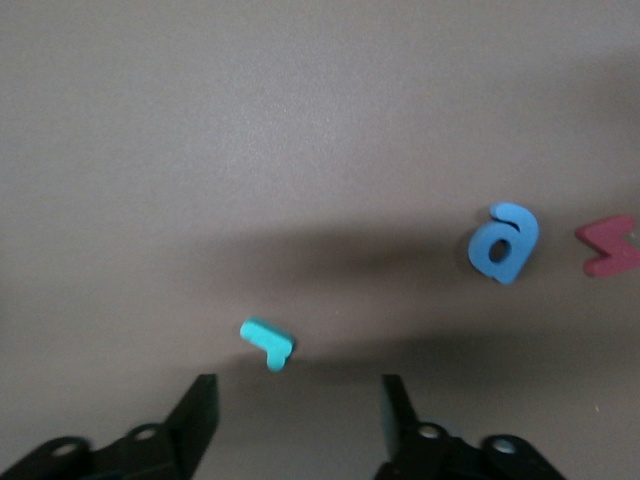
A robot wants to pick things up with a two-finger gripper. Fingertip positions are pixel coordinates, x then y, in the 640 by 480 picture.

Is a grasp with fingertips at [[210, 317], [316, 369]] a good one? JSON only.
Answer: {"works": true}

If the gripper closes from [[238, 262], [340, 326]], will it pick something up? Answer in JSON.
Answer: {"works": false, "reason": "misses"}

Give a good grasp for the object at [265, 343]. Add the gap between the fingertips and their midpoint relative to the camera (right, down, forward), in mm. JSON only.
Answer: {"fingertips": [[226, 319], [303, 362]], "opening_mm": 41, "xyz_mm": [-27, 45, 181]}

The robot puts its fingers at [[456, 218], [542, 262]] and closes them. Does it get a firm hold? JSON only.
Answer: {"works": true}

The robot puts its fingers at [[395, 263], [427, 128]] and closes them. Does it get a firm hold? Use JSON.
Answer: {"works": false, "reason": "misses"}

